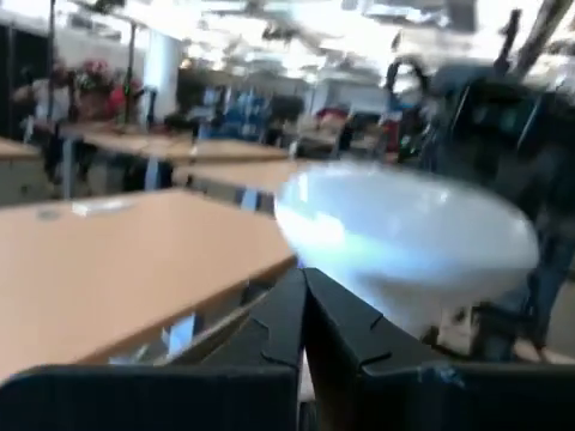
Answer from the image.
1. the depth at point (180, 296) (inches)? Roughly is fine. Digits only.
30
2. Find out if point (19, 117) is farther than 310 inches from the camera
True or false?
false
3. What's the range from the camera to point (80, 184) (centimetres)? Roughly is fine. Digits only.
337
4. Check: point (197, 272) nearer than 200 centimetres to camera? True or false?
true
